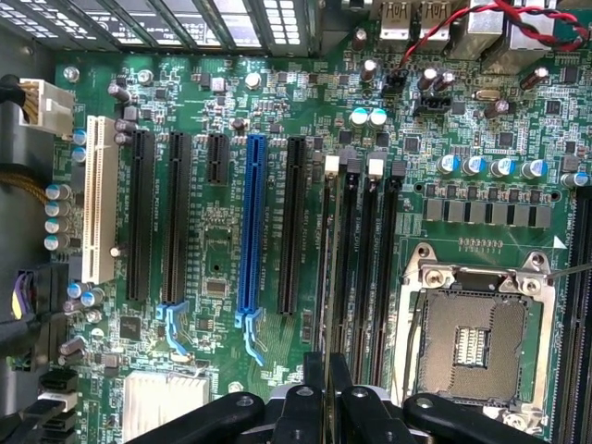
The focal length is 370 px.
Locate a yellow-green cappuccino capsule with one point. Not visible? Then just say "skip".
skip
how far between the surface at x=509, y=417 and the surface at x=141, y=191
In centimetres, please. Leave out the unit.
22.3
If you stretched a string from the surface at x=47, y=330 straight to the surface at x=137, y=288, how long would it be in centimetres? Leave out the unit.
5.3
Locate the empty processor socket and estimate the distance from the camera (centimetres). Not visible? Then just say "skip".
x=477, y=342, 18.6 centimetres
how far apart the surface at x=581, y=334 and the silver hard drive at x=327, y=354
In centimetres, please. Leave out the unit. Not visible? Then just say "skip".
skip
